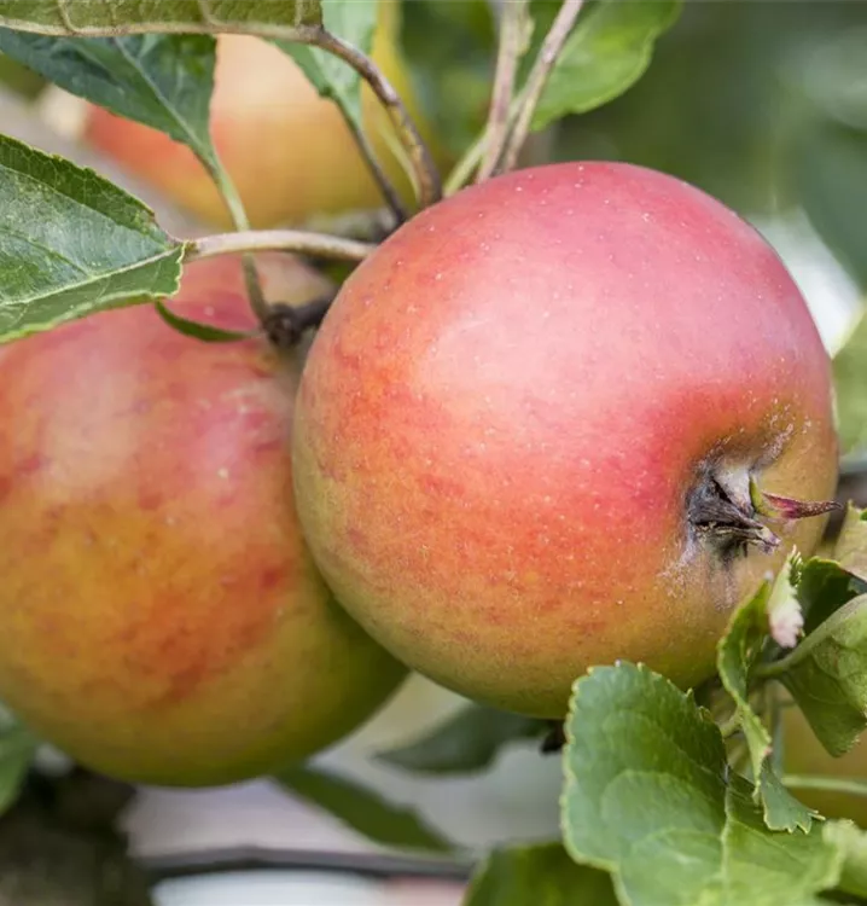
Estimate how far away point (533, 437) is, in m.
0.483
